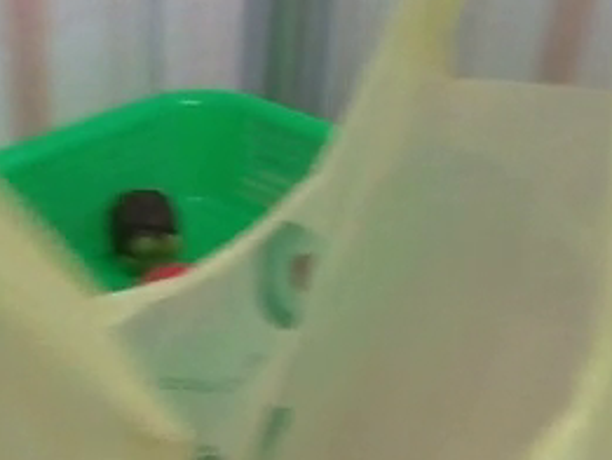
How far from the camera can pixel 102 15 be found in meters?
0.710

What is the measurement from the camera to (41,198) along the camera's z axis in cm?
69.0

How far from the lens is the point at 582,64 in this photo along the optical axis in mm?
760

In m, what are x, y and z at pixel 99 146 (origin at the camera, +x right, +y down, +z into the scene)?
(-0.167, -0.067, 0.725)

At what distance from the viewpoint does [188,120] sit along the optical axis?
790 millimetres

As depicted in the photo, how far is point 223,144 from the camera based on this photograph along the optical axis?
2.630 ft

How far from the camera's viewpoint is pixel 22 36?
2.138 ft

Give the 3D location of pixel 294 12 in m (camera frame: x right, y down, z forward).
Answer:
(-0.013, -0.205, 0.875)

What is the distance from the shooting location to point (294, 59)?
35.27 inches

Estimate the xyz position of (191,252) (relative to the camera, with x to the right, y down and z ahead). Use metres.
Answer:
(-0.095, 0.018, 0.748)

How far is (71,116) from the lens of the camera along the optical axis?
721mm

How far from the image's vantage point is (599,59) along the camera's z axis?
0.752m
